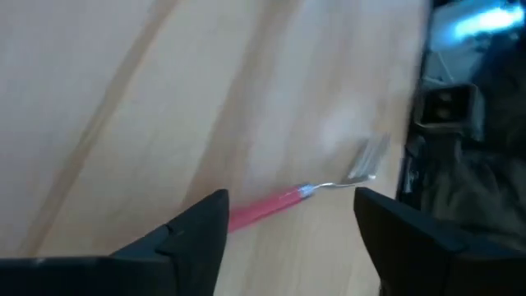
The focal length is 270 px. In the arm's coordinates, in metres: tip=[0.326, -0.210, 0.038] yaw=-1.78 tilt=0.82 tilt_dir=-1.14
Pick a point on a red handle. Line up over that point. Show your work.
Red handle: at (263, 207)
Spot straight below the gripper: (229, 194)
Gap right in the image ≈ 0.019 m
Gap up in the image ≈ -0.008 m
Image right, in the arm's axes = (cos(yaw), sin(yaw)) = (cos(-1.78), sin(-1.78)) = (-0.208, -0.978)
Image up, in the arm's axes = (-sin(yaw), cos(yaw)) = (0.978, -0.208)
Move = gap right × image right + gap up × image up = 0.019 × (-0.208, -0.978) + (-0.008) × (0.978, -0.208) = (-0.012, -0.017) m
Goal = tip + move = (0.326, -0.210) + (-0.012, -0.017) = (0.314, -0.227) m
Length of the move = √((-0.012)² + (-0.017)²) = 0.021 m
Already lined up (within 0.02 m)? 0.021 ≥ 0.02, so no
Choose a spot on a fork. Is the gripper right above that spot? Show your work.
Fork: at (329, 186)
Spot straight below the gripper: (229, 194)
Gap right in the image ≈ 0.086 m
Gap up in the image ≈ 0.002 m
Image right, in the arm's axes = (cos(yaw), sin(yaw)) = (cos(-1.78), sin(-1.78)) = (-0.208, -0.978)
Image up, in the arm's axes = (-sin(yaw), cos(yaw)) = (0.978, -0.208)
Move = gap right × image right + gap up × image up = 0.086 × (-0.208, -0.978) + 0.002 × (0.978, -0.208) = (-0.016, -0.085) m
Goal = tip + move = (0.326, -0.210) + (-0.016, -0.085) = (0.310, -0.295) m
Length of the move = √((-0.016)² + (-0.085)²) = 0.086 m
Lined up (within 0.02 m)? 0.086 ≥ 0.02, so no
